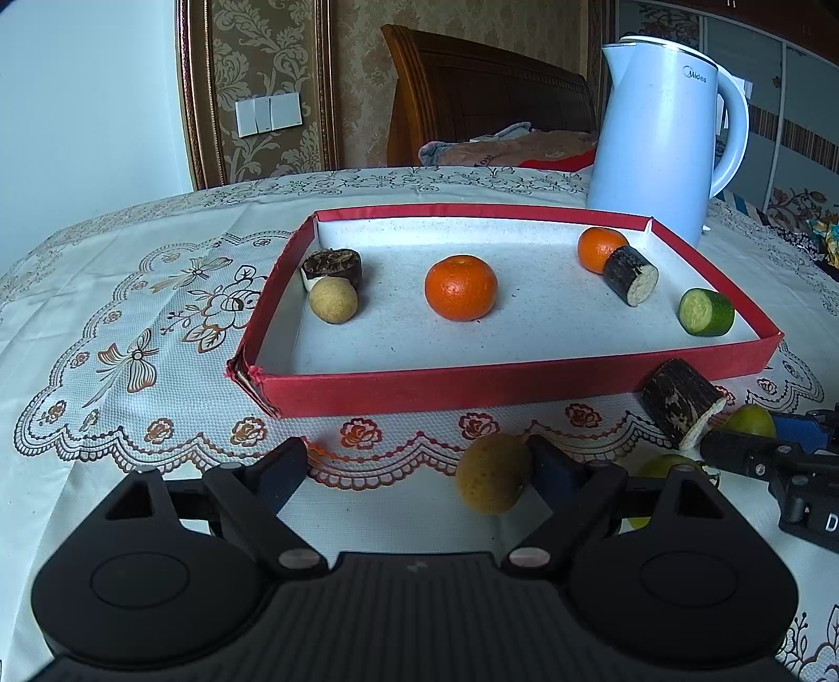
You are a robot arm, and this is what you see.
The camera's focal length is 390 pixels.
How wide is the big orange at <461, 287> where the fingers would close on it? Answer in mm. approximately 42 mm
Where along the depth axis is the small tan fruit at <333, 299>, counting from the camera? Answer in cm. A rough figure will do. approximately 22 cm
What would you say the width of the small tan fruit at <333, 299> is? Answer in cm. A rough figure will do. approximately 3 cm
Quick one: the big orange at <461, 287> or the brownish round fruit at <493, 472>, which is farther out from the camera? the big orange
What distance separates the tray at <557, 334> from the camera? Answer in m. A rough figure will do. approximately 0.23 m
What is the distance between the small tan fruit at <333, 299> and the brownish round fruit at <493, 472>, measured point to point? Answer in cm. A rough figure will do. approximately 14 cm
